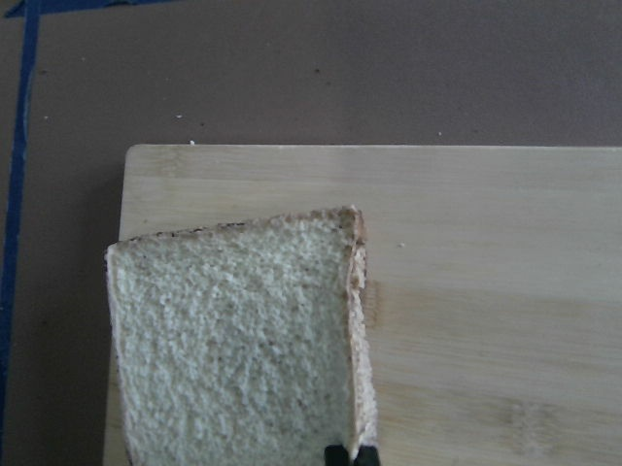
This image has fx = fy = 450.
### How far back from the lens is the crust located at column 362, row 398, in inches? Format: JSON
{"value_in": 5.8}

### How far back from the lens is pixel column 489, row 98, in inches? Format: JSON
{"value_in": 7.4}

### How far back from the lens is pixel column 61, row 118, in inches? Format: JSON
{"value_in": 9.6}

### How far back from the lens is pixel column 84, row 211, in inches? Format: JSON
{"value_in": 9.2}

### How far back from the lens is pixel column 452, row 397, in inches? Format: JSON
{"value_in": 6.7}

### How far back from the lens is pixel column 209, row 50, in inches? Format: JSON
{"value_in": 8.8}

